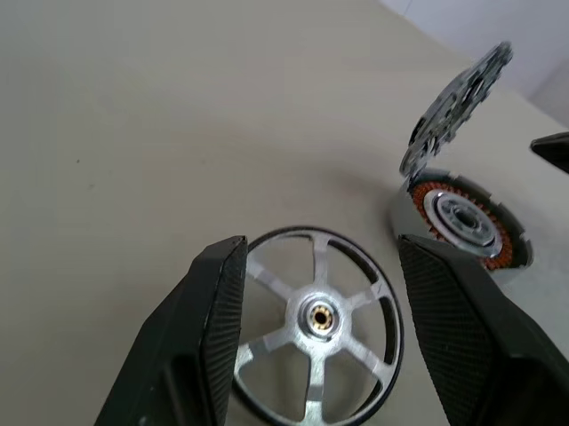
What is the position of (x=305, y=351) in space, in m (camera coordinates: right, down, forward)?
(0.008, 0.051, 0.131)

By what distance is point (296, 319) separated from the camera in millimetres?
135

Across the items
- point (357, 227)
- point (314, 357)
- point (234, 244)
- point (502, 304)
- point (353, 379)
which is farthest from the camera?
point (357, 227)

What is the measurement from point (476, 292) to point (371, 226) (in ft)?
0.592

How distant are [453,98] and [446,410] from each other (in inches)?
6.96

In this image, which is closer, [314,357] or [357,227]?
[314,357]

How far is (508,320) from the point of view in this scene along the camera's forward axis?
0.061 meters

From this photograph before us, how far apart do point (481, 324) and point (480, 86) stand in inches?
8.11

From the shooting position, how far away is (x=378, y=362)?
139 millimetres

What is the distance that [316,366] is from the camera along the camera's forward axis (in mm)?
129

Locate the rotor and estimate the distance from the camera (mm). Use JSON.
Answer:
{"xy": [318, 330], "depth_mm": 135}

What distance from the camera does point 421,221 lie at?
0.706ft

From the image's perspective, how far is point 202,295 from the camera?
6.9 centimetres

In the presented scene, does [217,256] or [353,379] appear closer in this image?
[217,256]

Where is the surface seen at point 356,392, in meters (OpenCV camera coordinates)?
(0.032, 0.078, 0.154)

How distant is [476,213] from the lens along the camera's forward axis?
0.250 metres

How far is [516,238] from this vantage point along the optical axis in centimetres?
24.6
